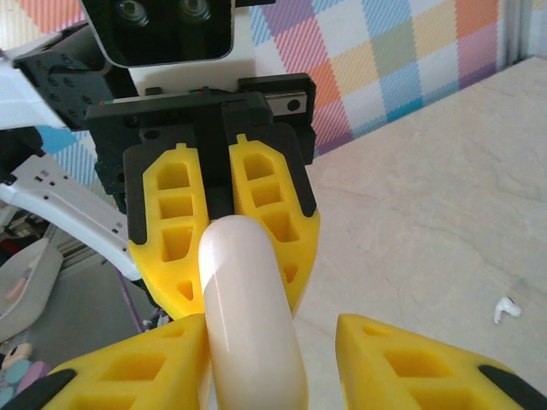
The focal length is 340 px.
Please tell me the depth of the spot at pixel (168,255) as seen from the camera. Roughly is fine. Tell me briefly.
Roughly 4 inches from the viewpoint.
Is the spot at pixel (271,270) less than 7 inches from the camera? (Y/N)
Y
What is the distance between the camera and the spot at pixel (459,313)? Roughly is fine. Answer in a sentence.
It's about 16 inches away.
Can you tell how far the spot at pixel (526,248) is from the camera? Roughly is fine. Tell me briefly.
16 inches, roughly.
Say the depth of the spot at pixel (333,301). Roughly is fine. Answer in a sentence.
It's 19 inches away.
